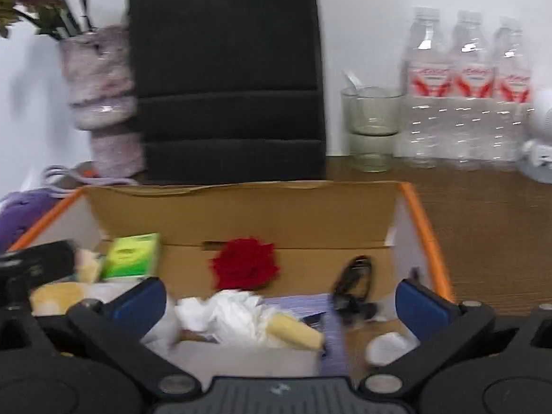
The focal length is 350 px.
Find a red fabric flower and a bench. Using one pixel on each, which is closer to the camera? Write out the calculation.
Red fabric flower: pixel (245, 264), depth ≈ 27.7 cm
Bench: pixel (541, 235), depth ≈ 31.2 cm
Comparison: 27.7 < 31.2
Answer: red fabric flower
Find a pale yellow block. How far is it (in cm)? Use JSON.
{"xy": [297, 330], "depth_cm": 19.0}
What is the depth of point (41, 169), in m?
0.702
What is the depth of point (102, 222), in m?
0.354
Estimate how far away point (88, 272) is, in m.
0.268
